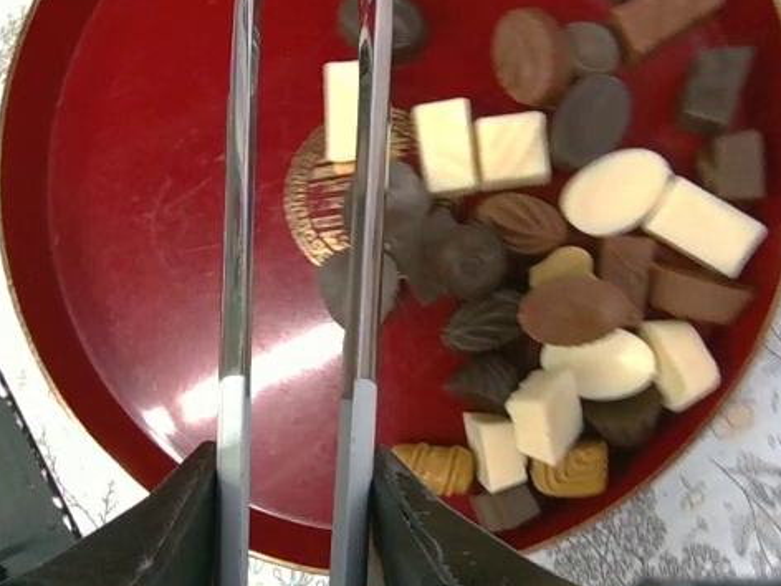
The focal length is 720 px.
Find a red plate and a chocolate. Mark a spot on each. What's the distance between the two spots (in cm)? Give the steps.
Red plate: at (113, 123), depth: about 30.1 cm
Chocolate: at (591, 120), depth: about 25.5 cm
Offset in the image plane: about 18.4 cm
Depth offset = 30.1 - 25.5 = 4.6 cm
Distance = sqrt(offset in the image plane^2 + depth offset^2) = sqrt(18.4^2 + 4.6^2) = 19.0 cm
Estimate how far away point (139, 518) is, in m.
0.101
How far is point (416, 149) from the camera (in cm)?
27.8
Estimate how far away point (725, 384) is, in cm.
25.4
